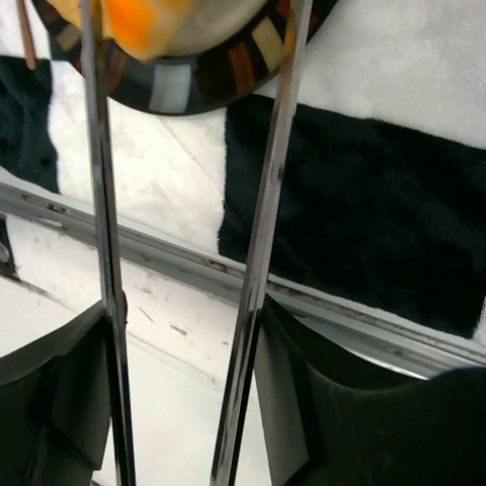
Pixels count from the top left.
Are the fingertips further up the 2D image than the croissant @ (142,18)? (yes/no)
No
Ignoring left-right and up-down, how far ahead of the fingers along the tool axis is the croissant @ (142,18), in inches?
~4.5 inches
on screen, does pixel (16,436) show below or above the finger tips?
Below
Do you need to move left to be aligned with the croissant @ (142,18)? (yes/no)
Yes
